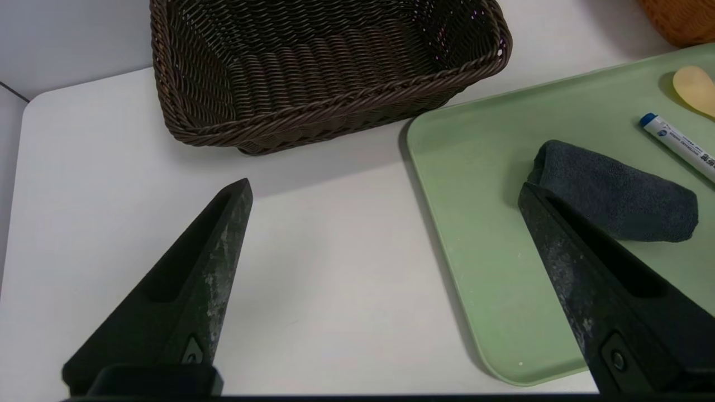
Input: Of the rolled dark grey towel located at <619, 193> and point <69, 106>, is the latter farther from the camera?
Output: yes
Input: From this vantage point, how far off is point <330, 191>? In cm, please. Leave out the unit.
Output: 36.9
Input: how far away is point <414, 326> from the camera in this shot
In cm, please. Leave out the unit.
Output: 31.6
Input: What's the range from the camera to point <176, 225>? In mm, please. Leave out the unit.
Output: 366
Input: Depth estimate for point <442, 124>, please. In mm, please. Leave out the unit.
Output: 386
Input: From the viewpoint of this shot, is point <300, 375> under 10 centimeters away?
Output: no
